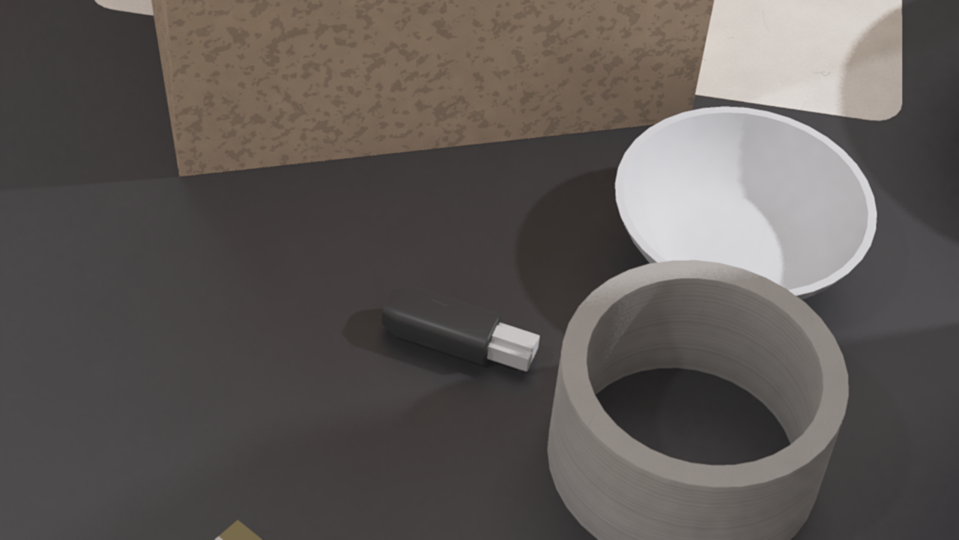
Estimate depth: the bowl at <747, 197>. The distance from the camera to the bowl at <747, 197> comes out to 729 mm.
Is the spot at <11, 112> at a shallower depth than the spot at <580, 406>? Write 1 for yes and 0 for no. 0
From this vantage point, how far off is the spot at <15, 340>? The distance between the lens and the spot at <15, 340> is 667 mm.
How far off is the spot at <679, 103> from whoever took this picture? The spot at <679, 103> lies at roughly 752 mm from the camera.
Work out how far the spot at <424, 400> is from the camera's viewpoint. From where the picture was taken, the spot at <424, 400> is about 661 mm away.
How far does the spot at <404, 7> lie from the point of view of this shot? The spot at <404, 7> appears at a camera distance of 684 mm.
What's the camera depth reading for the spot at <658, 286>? From the viewpoint of this photo, the spot at <658, 286> is 642 mm away.
